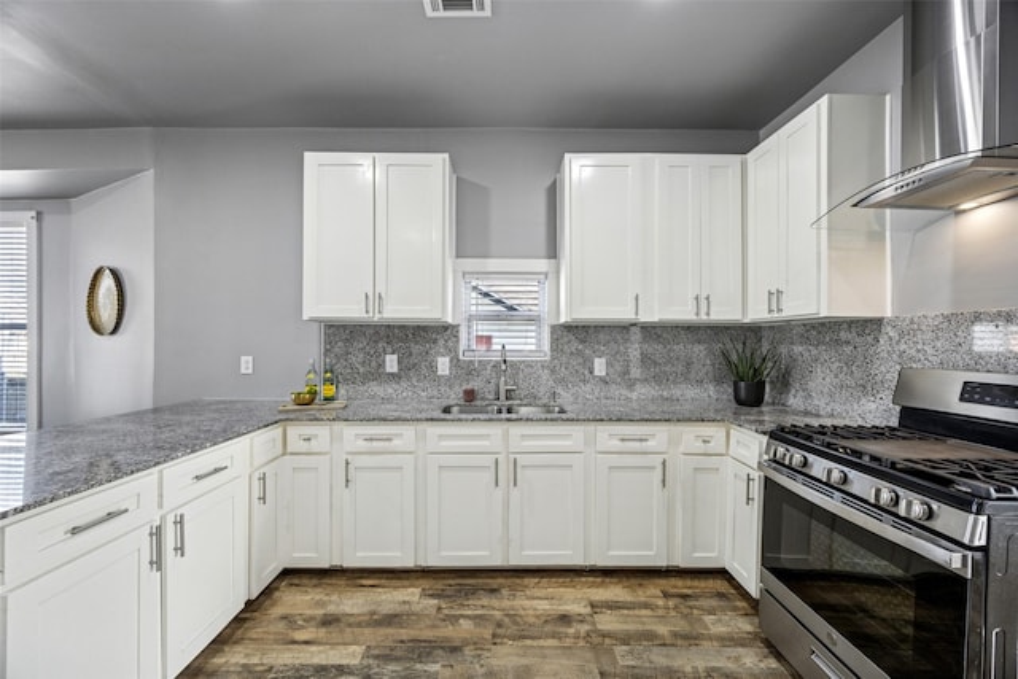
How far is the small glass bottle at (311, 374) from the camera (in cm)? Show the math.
Endpoints: (312, 359), (311, 393)
Actual span ~ 21.3 cm
Span in the image = sqrt((312 - 311)**2 + (393 - 359)**2) = 34 px
Focal length ~ 560 px
Depth = focal length * actual span / span in the image = 560 * 21.3 / 34 = 350.8 cm
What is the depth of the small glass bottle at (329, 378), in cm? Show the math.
Endpoints: (328, 361), (328, 401)
Actual span ~ 24.2 cm
Span in the image = 401 - 361 = 40 px
Depth = focal length * actual span / span in the image = 560 * 24.2 / 40 = 338.8 cm
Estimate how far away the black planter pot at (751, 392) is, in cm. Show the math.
Endpoints: (732, 393), (766, 393)
Actual span ~ 19.2 cm
Span in the image = 766 - 732 = 34 px
Depth = focal length * actual span / span in the image = 560 * 19.2 / 34 = 316.2 cm
